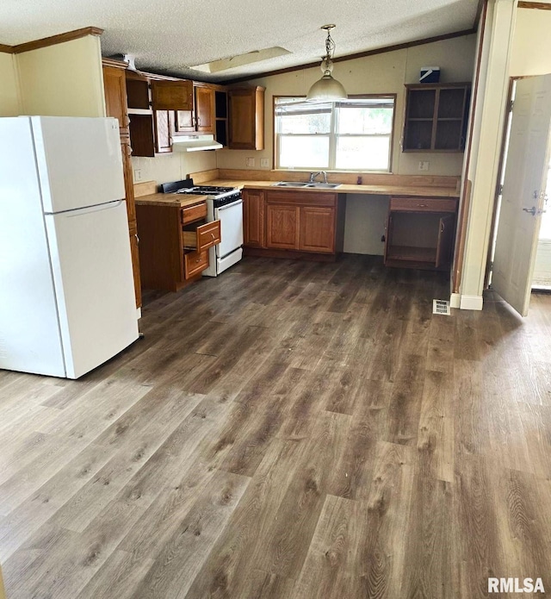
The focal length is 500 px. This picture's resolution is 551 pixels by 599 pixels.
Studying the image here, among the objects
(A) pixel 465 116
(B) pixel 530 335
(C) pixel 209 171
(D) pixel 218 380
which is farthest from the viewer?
(C) pixel 209 171

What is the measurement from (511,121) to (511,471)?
3.04 m

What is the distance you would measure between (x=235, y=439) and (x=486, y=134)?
3122mm

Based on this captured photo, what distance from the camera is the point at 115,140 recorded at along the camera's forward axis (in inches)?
128

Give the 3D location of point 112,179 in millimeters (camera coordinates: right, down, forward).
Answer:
(-1050, -770, 3234)

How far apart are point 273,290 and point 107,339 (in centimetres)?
197

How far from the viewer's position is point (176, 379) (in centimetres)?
314

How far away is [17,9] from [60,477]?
2.41 meters

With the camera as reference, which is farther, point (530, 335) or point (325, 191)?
point (325, 191)

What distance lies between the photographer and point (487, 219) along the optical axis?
417 cm

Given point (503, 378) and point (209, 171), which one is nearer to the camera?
point (503, 378)

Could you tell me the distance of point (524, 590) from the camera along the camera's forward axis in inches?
66.5

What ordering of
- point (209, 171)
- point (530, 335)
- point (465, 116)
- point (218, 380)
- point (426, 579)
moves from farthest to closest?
point (209, 171) → point (465, 116) → point (530, 335) → point (218, 380) → point (426, 579)

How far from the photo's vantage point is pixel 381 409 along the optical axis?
110 inches

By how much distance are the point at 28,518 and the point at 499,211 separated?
4.16 m

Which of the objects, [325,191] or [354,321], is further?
[325,191]

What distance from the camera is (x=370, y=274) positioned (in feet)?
17.8

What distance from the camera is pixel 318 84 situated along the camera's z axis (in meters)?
4.16

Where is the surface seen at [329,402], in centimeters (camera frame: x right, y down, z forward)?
(31, 59, 289)

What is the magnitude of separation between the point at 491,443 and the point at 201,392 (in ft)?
5.23

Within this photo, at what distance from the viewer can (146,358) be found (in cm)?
345

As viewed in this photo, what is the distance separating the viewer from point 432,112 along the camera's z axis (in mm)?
5422

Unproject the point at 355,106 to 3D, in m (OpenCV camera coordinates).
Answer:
(0.93, -2.25, 5.87)
